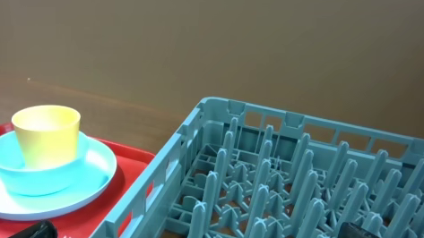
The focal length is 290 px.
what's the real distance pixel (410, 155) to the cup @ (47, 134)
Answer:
513 mm.
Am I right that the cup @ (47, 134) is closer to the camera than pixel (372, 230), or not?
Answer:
No.
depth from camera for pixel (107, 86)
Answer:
672 mm.
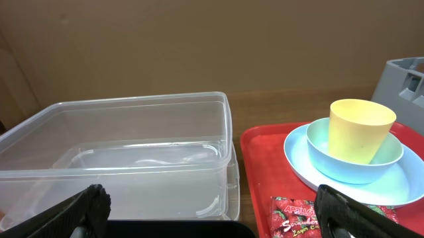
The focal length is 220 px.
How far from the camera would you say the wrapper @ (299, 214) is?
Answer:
260 mm.
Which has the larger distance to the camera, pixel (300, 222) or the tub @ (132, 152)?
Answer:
The tub @ (132, 152).
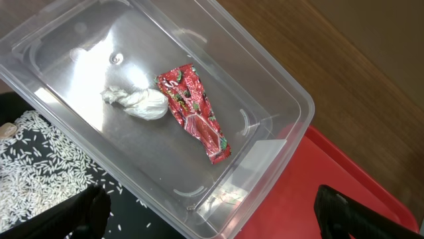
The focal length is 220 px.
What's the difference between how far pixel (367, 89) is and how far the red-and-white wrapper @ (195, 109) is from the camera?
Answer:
122 mm.
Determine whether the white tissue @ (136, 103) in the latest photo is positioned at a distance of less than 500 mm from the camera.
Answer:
Yes.
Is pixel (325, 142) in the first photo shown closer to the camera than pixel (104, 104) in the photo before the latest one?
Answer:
No.
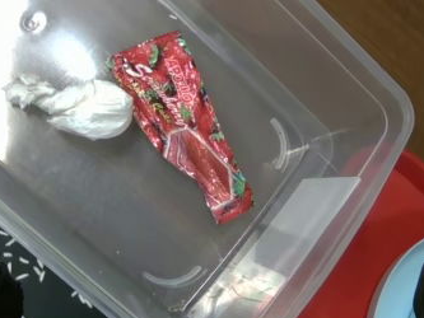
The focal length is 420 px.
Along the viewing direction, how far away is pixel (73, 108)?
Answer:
247 mm.
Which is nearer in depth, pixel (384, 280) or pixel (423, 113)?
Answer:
Pixel (384, 280).
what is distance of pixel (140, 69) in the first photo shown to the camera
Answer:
635 mm.
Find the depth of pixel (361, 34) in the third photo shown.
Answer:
430 mm.
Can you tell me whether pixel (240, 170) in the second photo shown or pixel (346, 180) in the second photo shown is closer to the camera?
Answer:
Pixel (346, 180) in the second photo shown.
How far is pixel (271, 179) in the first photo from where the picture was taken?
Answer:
422 mm.
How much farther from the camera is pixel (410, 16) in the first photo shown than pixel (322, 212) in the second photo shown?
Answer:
400 mm.
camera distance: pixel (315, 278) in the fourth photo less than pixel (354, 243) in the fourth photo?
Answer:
Yes.
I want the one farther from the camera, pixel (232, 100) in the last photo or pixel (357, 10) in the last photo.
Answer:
Pixel (357, 10) in the last photo.
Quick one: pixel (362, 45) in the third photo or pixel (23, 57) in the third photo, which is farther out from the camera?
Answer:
Pixel (362, 45) in the third photo.
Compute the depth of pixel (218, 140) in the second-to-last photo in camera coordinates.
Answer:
278 mm.
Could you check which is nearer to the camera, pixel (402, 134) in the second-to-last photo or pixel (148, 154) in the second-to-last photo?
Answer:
Pixel (148, 154) in the second-to-last photo.
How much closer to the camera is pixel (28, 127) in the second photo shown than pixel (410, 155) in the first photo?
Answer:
129 mm.
